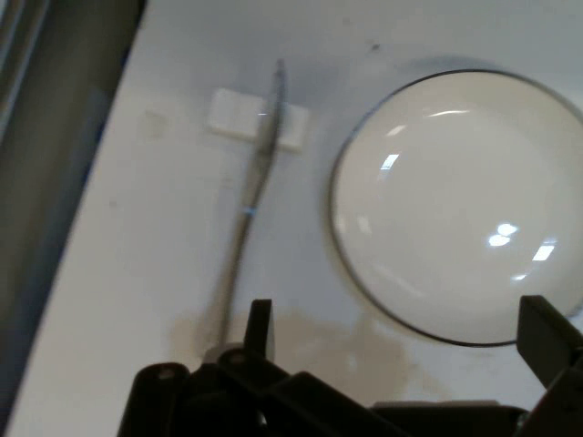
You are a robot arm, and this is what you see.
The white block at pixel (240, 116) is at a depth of 41.0 cm.
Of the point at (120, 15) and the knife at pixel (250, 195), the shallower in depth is the knife at pixel (250, 195).
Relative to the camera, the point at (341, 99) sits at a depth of 41.6 cm.
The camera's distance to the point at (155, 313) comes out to 41.7 cm.
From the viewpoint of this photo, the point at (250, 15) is 43.4 cm away.
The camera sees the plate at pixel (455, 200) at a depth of 39.2 cm.
